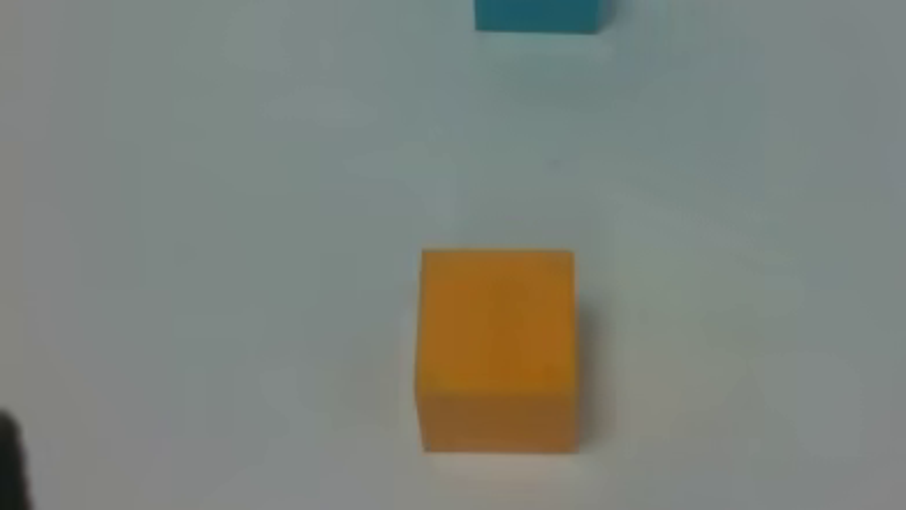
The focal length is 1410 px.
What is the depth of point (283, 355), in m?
0.350
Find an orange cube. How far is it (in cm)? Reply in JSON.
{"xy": [497, 323], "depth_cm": 32.2}
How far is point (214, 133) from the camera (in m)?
0.390
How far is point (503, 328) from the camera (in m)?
0.322
